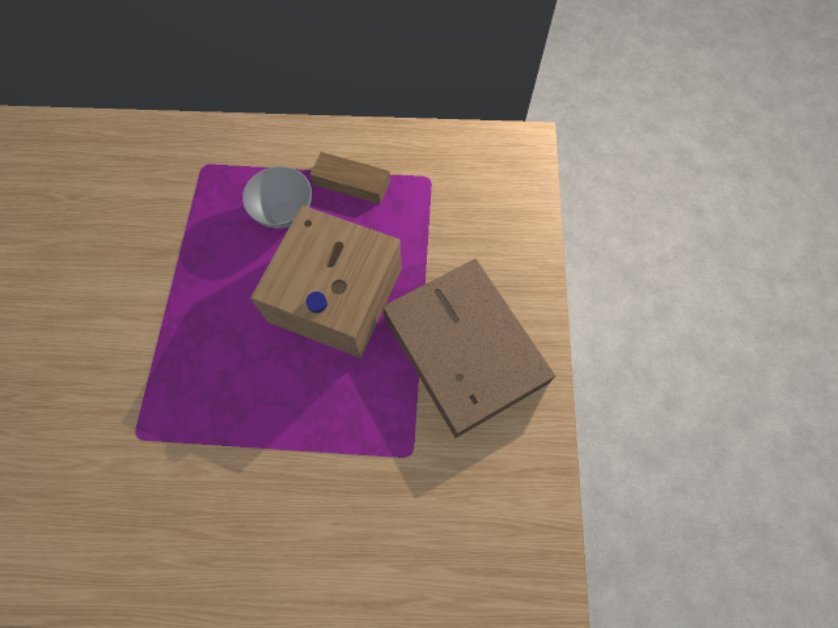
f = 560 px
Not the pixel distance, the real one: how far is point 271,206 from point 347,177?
0.11m.

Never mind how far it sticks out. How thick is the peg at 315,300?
0.02m.

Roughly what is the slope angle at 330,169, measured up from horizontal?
0 deg.

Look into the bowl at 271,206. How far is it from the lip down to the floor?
0.04m.

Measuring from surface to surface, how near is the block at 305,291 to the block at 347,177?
0.08m.

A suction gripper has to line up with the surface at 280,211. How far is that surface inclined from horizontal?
1 deg.

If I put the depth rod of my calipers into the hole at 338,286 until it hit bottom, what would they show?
0.01m.

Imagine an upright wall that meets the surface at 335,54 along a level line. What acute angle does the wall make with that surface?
0 deg.

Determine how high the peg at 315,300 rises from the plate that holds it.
0.01m.

